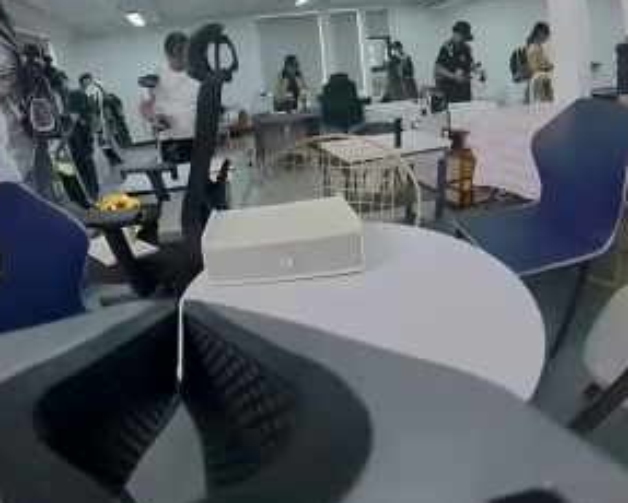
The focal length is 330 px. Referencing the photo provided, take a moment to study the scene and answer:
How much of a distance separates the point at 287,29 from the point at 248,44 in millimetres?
670

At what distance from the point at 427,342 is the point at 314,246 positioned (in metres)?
0.200

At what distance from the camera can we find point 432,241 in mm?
622

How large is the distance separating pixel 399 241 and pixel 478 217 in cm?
78.1

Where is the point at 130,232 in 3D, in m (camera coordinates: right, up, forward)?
(-0.621, 0.037, 1.037)

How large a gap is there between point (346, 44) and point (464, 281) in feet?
17.252

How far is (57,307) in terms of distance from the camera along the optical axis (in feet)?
2.201

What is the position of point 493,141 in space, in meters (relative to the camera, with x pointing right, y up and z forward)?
(0.993, 0.521, 1.763)

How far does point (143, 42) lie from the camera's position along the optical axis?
359.2cm

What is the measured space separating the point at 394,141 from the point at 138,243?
1536 mm

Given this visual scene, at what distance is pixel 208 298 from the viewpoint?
0.506 m

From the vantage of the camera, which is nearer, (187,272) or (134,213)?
(134,213)

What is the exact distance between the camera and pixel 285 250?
1.682 ft

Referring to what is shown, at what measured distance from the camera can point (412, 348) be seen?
1.374ft

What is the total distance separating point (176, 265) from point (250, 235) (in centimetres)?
56.1

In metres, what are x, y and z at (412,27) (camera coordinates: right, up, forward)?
(1.914, 3.517, 4.929)

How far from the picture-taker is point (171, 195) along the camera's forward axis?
1.459m

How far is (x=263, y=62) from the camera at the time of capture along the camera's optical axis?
4.394 metres

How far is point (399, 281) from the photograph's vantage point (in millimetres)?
531
